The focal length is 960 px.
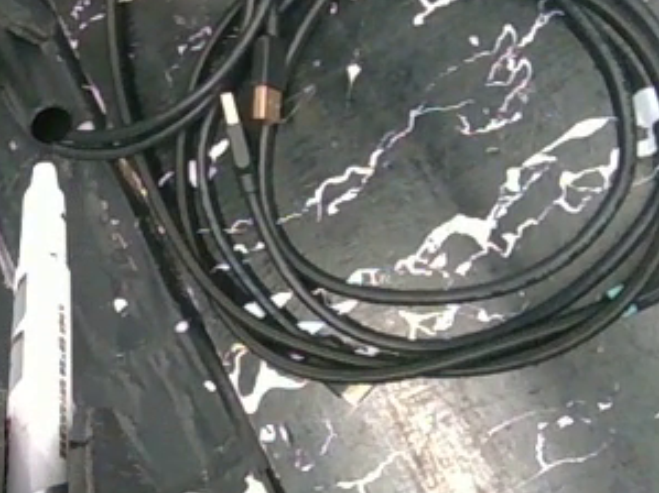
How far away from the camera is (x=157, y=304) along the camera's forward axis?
395 mm

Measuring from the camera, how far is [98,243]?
404mm

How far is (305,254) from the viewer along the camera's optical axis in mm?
377

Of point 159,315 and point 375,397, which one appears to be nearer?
point 375,397

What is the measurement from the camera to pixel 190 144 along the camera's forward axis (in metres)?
0.389

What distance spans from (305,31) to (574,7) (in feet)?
0.299

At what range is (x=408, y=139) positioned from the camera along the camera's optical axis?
368 millimetres

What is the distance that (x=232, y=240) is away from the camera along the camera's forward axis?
0.385 metres

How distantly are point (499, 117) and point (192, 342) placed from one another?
14.3 cm

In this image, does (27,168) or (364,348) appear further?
(27,168)

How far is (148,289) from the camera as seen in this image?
397mm

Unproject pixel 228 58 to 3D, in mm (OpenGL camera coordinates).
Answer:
(-39, 70, -361)

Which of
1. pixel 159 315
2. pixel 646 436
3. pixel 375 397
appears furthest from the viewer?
pixel 159 315

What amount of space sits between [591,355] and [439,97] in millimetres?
104

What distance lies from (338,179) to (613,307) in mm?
107

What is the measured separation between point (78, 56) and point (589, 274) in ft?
0.730

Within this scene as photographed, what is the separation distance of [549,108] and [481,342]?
0.274ft

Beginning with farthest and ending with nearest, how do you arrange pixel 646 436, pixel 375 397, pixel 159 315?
pixel 159 315 > pixel 375 397 > pixel 646 436

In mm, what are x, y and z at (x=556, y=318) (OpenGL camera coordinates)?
(72, -24, -341)

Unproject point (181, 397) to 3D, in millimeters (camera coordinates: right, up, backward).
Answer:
(-61, -62, -391)

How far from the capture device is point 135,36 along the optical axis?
1.313 ft

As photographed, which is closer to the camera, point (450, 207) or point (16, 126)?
point (450, 207)

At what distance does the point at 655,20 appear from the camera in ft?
1.094
